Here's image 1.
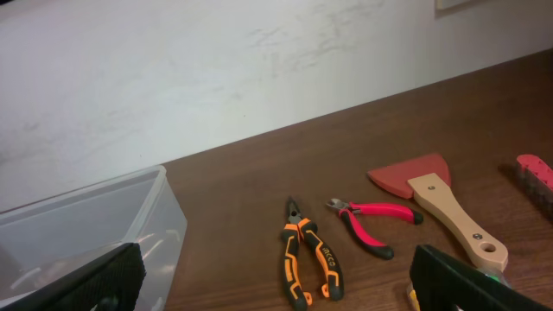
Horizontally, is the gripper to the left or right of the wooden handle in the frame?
left
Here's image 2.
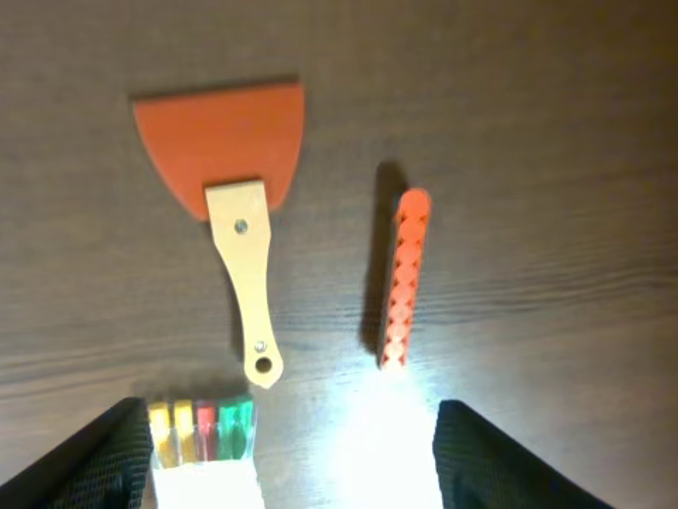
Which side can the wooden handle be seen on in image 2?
left
